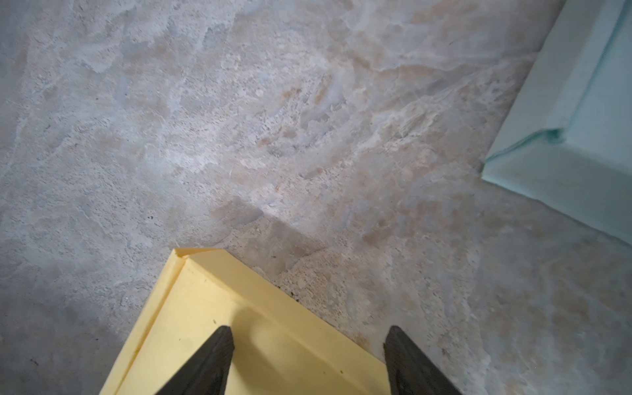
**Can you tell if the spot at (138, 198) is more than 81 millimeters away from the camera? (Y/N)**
Y

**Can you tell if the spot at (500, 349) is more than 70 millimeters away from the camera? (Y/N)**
Y

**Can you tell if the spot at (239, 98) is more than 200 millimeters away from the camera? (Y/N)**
N

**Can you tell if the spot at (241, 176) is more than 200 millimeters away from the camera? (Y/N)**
N

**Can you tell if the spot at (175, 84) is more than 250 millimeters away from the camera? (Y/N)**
N

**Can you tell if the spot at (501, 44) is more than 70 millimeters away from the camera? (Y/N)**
Y

